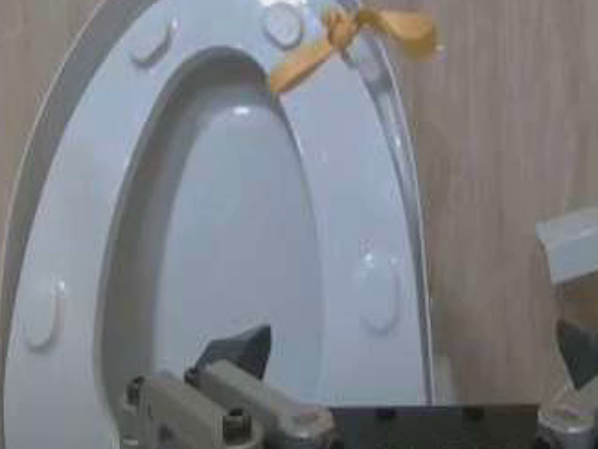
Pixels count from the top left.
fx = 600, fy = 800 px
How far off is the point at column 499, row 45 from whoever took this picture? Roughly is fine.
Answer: Looks like 32 inches.
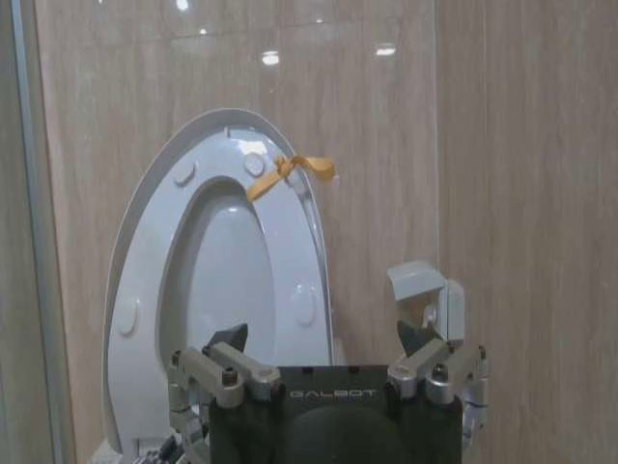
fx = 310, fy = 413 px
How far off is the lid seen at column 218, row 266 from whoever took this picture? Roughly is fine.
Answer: Looks like 23 inches.
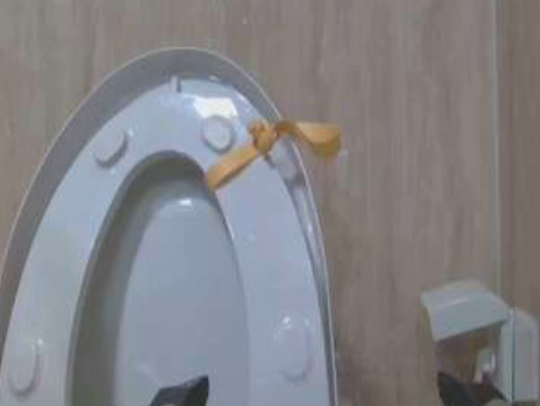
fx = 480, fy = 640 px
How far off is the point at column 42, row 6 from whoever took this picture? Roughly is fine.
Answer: Looks like 35 inches.
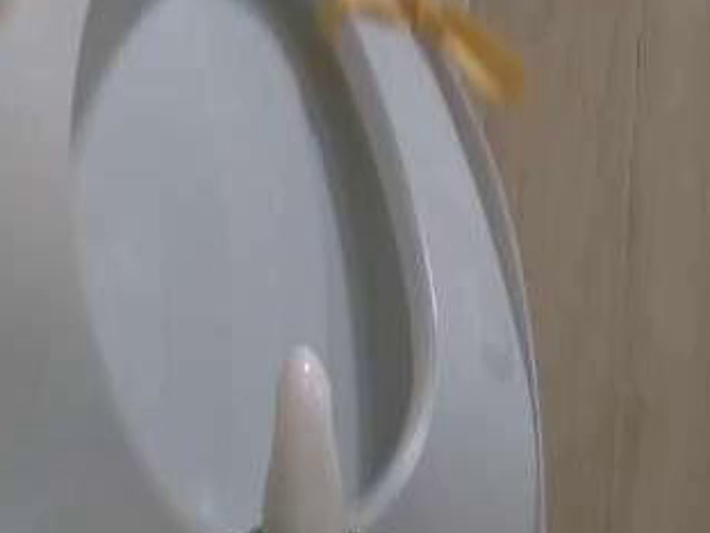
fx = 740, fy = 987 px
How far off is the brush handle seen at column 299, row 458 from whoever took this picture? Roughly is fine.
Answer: Looks like 7 inches.
